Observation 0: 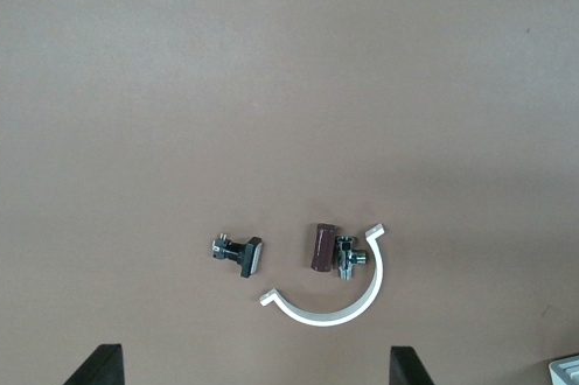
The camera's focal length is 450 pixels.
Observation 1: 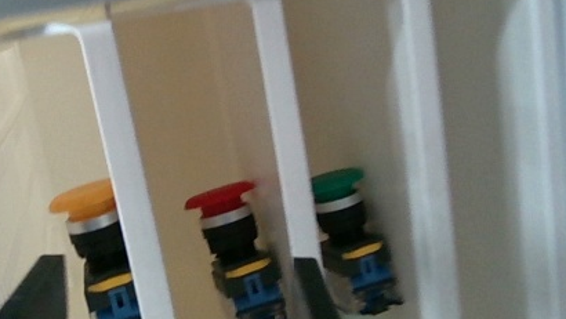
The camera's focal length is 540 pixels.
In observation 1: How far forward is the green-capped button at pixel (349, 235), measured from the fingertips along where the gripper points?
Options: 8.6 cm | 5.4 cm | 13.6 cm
13.6 cm

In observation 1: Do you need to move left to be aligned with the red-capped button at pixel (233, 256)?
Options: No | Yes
No

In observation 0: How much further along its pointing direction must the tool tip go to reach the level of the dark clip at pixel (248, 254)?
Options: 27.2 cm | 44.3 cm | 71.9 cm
44.3 cm

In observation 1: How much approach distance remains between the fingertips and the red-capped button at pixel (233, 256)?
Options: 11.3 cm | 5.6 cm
11.3 cm

